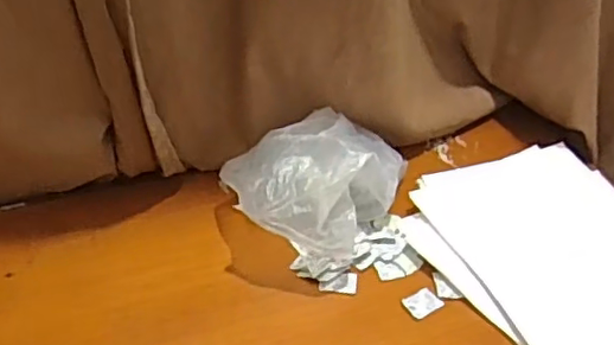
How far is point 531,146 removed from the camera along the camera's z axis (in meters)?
0.939

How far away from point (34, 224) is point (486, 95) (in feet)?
2.110

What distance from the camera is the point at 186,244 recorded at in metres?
0.807

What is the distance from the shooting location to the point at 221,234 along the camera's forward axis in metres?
0.830

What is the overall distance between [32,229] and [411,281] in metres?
0.467

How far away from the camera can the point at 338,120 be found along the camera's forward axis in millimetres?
820

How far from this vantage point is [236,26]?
2.454 feet

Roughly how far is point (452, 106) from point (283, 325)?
0.405m

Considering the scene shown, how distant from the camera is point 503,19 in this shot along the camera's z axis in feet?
3.004

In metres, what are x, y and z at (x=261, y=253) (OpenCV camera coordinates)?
(-0.055, 0.097, 0.815)

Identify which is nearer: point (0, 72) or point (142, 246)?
point (0, 72)

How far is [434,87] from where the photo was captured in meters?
0.911

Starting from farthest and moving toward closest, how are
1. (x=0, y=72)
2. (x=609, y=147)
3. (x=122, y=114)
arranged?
(x=609, y=147)
(x=122, y=114)
(x=0, y=72)

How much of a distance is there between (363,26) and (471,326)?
13.34 inches

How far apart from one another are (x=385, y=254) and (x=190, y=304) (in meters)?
0.235

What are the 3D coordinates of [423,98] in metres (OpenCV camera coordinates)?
(0.150, -0.095, 0.898)

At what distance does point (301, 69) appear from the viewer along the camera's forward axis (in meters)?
0.788

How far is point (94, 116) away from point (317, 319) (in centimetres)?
34.4

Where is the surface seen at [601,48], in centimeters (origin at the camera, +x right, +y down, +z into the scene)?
(35.1, -14.8, 85.2)

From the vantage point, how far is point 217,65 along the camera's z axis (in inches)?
30.80

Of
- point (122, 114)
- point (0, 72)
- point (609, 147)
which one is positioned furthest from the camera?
point (609, 147)

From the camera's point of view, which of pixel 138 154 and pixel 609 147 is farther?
pixel 609 147
